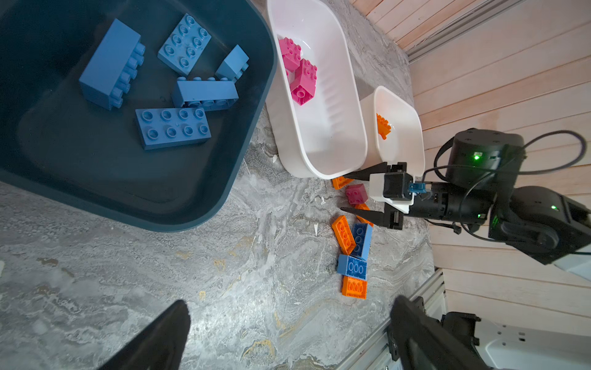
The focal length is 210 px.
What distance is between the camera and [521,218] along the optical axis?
0.26 m

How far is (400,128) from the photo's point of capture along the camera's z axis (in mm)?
557

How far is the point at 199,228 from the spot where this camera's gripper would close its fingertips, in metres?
0.17

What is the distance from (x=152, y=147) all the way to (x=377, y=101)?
1.442ft

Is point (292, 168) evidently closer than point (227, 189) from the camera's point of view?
No

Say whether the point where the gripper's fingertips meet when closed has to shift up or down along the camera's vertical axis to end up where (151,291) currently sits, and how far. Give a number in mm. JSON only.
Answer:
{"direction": "down", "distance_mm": 41}

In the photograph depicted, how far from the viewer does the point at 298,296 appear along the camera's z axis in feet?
1.03

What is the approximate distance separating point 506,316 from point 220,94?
940mm

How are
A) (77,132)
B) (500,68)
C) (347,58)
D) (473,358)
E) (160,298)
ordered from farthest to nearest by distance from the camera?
(500,68) → (347,58) → (160,298) → (77,132) → (473,358)

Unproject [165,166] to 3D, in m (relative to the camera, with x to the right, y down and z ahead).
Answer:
(-0.129, -0.024, 0.217)

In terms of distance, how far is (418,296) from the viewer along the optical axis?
1.890 ft

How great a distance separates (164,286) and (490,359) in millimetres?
563

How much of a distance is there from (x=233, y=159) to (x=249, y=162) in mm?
78

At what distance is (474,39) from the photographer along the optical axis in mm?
638

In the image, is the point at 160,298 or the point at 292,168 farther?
the point at 292,168

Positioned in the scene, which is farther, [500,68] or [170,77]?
[500,68]

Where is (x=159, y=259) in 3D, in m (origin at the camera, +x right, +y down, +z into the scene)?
(-0.130, 0.064, 0.209)

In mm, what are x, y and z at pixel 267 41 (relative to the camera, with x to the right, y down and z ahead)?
(-25, -165, 245)

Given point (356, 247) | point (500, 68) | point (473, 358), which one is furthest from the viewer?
point (500, 68)

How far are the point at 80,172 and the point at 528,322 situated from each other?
3.342 ft

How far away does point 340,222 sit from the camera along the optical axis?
380 millimetres

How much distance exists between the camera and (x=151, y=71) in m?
0.22

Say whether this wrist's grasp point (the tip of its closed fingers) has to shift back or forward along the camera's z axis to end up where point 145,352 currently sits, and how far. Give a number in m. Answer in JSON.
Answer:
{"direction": "back", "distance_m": 0.028}

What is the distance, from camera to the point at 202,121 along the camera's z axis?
227 mm

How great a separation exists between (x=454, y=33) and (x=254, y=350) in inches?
37.34

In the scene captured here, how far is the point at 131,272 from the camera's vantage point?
0.637 feet

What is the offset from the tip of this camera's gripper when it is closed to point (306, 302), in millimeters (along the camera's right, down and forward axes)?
(28, 112, 230)
